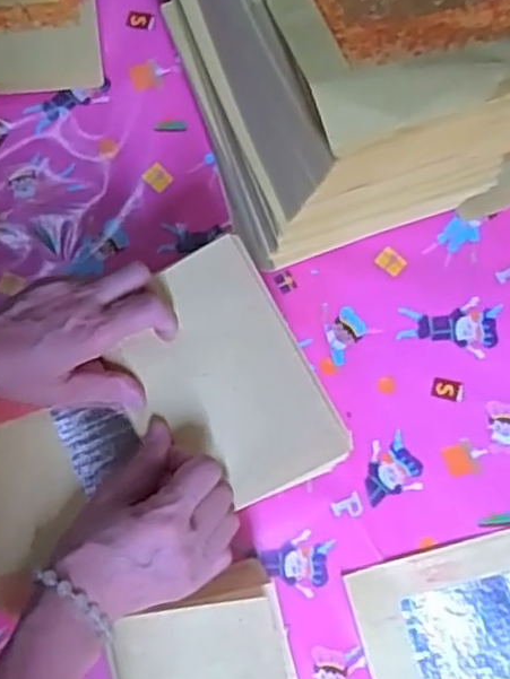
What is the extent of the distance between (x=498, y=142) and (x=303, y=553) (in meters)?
0.319

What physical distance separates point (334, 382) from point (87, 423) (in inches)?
8.16

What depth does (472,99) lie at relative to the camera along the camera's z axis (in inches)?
15.50

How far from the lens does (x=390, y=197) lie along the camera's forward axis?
0.532m

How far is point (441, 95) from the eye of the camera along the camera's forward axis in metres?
0.394

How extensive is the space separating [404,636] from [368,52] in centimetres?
41.4

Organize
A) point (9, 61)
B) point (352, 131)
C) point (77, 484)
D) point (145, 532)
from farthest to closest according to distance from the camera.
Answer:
point (9, 61) > point (77, 484) > point (145, 532) > point (352, 131)

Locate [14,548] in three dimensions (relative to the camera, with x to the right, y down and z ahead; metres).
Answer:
(-0.151, 0.129, 0.474)

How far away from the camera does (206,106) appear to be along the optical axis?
583 millimetres

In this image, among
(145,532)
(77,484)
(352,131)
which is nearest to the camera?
(352,131)

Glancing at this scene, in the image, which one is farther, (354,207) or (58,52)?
(58,52)

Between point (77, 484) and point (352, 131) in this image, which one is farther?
point (77, 484)

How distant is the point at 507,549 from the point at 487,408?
0.103 metres

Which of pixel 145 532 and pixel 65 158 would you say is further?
pixel 65 158

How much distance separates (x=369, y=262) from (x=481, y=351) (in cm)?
10.9

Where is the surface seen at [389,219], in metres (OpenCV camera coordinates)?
(0.092, -0.087, 0.561)

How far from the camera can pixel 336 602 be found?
594 mm

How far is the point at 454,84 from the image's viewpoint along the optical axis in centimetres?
39.6

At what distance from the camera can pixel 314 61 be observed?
399 millimetres

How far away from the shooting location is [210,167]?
62.9cm

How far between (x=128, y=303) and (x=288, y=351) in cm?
10.7

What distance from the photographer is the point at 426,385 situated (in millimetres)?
627

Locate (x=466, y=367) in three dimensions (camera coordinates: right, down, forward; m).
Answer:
(0.160, 0.019, 0.632)
